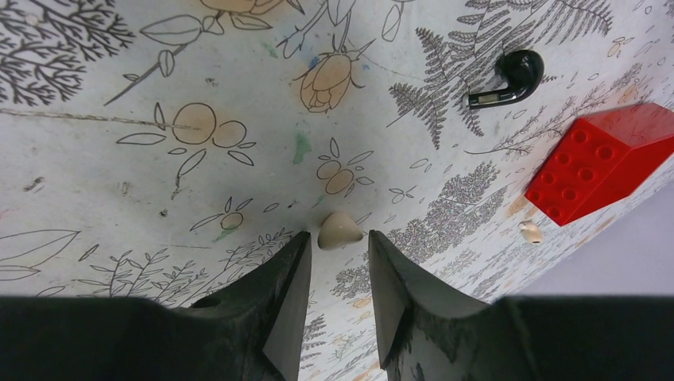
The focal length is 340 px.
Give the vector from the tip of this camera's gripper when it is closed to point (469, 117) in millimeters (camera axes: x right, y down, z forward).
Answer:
(57, -52, 0)

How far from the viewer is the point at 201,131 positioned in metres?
0.093

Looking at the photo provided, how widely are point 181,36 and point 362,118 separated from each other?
6.2 centimetres

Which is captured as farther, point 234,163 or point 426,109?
point 426,109

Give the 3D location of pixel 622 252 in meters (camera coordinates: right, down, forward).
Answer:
(0.440, 0.091, 0.529)

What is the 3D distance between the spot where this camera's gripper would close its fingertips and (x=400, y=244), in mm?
67

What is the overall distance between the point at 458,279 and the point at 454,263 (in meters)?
0.047

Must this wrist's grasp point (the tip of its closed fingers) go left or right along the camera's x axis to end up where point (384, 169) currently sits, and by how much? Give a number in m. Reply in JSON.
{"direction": "right", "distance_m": 0.019}

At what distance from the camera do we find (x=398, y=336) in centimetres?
7.0

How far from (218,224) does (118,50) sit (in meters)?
0.063

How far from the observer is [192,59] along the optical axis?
0.079 meters

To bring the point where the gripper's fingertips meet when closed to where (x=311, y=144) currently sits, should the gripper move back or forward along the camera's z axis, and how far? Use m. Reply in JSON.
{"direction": "back", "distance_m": 0.034}

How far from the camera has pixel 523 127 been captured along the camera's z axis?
179mm

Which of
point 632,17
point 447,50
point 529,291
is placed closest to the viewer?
point 447,50

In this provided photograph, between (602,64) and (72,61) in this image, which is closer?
(72,61)

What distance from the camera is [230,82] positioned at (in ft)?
0.287

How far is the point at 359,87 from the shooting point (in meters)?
0.109

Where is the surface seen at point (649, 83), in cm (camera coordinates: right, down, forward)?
(20.1, -7.2, 22.2)

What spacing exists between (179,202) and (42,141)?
3.7cm

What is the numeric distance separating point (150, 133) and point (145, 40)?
0.077ft

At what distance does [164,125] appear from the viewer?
8.7cm

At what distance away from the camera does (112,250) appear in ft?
0.345

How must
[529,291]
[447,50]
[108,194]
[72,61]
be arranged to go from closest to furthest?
[72,61], [108,194], [447,50], [529,291]

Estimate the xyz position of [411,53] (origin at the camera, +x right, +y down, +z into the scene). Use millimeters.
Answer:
(23, -45, 110)

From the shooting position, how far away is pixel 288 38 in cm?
8.7

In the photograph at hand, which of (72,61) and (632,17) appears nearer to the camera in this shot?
(72,61)

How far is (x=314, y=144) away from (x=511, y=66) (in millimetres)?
80
